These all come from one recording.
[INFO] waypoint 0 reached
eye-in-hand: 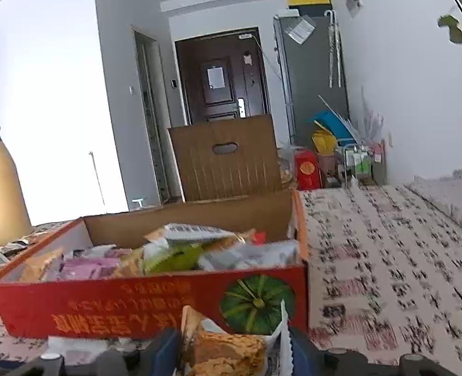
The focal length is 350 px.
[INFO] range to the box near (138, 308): 0.27 meters
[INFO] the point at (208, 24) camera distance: 4.55 meters
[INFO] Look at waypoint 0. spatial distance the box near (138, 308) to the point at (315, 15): 3.21 meters
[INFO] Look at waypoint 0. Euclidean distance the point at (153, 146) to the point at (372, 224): 3.49 meters
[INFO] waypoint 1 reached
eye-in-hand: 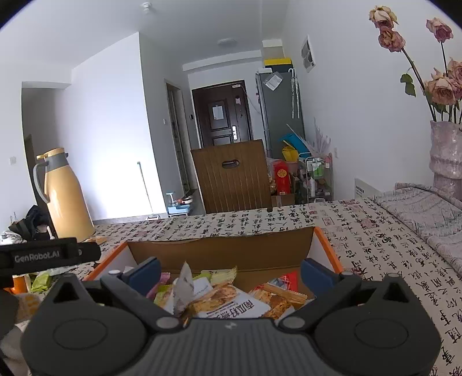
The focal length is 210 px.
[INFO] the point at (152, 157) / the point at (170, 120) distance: 0.97 meters
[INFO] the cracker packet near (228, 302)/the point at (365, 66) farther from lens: The point at (365, 66)
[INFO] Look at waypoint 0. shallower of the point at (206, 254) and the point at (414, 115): The point at (206, 254)
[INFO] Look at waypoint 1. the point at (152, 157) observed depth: 2.59 meters
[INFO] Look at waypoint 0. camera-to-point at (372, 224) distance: 0.49 meters
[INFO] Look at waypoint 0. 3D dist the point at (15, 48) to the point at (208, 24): 2.65 meters
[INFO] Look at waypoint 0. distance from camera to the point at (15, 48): 2.73 meters
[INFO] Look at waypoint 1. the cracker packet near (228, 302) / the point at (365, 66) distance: 1.29 meters
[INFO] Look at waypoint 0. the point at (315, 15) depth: 2.87 meters
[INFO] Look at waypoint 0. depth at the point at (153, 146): 3.77 meters
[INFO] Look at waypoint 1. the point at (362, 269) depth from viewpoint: 0.28 meters
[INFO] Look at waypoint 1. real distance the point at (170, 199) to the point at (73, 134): 1.95 meters
